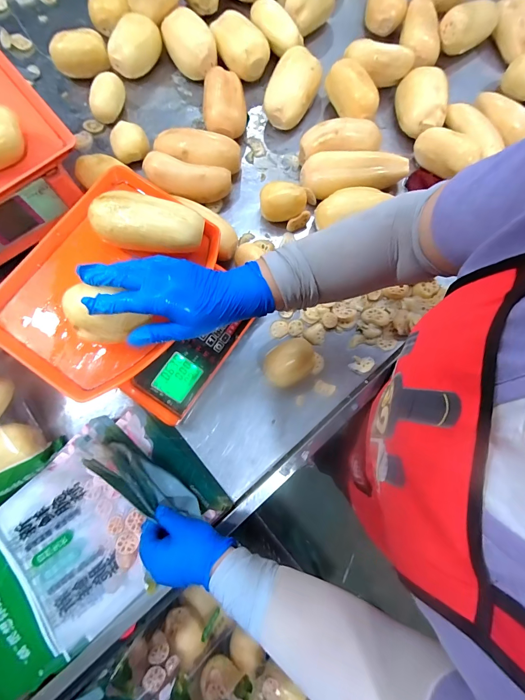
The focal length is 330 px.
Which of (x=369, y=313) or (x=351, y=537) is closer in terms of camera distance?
(x=369, y=313)

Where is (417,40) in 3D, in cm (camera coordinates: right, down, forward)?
(30.1, -60.2, 61.7)

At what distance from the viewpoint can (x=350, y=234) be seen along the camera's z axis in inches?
13.54

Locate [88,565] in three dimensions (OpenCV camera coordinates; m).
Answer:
(-0.238, 0.293, 0.454)

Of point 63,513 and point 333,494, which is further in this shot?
point 333,494

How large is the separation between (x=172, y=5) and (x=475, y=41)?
60.1 centimetres

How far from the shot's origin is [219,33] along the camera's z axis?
589 millimetres

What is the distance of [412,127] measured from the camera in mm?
597

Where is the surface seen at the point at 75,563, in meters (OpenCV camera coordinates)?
(-0.255, 0.290, 0.454)

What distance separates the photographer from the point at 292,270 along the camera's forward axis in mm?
350

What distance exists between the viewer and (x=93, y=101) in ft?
1.905

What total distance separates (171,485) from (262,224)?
1.469ft

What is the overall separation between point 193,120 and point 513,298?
660mm

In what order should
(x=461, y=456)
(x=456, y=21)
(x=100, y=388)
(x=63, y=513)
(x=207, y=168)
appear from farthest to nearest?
(x=456, y=21), (x=207, y=168), (x=63, y=513), (x=100, y=388), (x=461, y=456)

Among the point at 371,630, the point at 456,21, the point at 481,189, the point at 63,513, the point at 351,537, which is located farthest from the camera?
the point at 351,537

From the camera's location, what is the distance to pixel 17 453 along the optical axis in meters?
0.451

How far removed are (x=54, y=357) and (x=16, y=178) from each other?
0.284m

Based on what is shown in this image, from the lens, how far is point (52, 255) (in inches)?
17.41

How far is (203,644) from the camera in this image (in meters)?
0.557

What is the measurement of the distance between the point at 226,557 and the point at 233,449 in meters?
0.166

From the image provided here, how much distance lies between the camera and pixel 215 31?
591 mm

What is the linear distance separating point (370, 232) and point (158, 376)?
1.089 feet

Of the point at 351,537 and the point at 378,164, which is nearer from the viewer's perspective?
the point at 378,164
